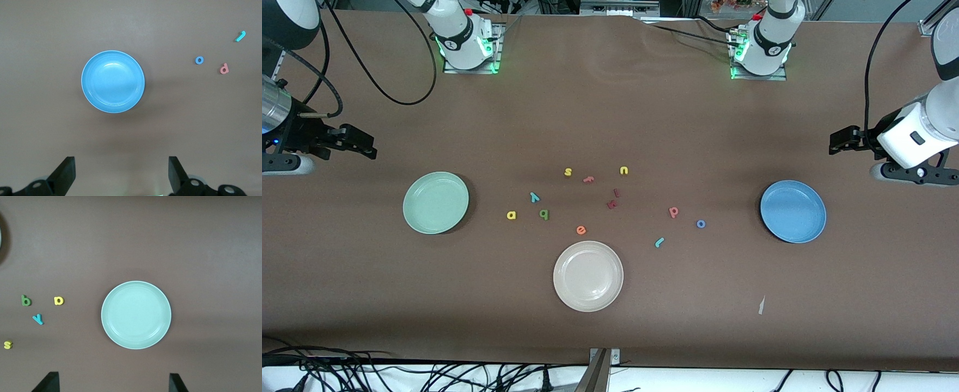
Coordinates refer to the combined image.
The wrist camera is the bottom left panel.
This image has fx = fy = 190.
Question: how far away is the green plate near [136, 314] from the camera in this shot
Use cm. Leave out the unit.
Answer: 54.8

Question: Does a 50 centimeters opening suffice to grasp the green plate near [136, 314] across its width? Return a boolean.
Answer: true

